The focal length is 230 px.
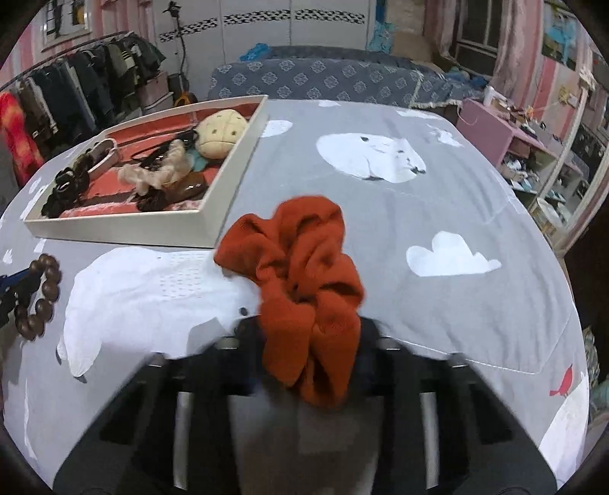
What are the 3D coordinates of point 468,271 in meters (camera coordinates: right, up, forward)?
(0.113, -0.020, 0.132)

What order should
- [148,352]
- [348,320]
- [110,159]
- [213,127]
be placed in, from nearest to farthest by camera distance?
[348,320] → [148,352] → [213,127] → [110,159]

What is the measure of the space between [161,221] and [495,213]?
0.273 m

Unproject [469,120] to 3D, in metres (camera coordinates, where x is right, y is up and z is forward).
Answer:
(1.104, 0.812, 1.128)

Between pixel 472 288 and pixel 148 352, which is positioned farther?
pixel 472 288

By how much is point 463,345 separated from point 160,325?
0.174 metres

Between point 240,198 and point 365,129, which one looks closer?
point 240,198

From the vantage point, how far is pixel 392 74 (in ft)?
3.510

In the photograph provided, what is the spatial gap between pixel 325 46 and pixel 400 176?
330.2 centimetres

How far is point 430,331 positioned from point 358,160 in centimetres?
16.4

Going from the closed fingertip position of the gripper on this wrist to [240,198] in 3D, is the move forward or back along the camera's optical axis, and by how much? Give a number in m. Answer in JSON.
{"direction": "forward", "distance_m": 0.048}

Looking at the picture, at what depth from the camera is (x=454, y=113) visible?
3.997ft

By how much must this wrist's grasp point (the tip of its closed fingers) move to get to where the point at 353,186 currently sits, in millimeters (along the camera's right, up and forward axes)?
(40, 83, 57)

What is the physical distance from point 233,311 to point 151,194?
0.131m

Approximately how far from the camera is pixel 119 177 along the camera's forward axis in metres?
0.150

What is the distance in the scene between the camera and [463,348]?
3.95 inches

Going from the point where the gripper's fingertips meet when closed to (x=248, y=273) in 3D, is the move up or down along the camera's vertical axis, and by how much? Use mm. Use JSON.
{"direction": "up", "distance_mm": 20}

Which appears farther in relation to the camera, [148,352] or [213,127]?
[213,127]

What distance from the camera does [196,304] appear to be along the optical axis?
0.121m

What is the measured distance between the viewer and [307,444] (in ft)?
0.248

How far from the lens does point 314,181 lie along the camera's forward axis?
18.9 cm

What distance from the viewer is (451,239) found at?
5.89 inches

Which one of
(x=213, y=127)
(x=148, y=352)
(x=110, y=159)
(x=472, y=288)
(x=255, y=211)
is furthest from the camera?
(x=110, y=159)

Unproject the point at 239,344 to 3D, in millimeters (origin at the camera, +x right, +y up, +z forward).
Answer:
(-24, -37, 79)

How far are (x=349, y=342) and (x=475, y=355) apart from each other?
90mm

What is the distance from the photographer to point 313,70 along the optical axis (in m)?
1.082

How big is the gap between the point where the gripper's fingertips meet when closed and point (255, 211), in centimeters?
7.9
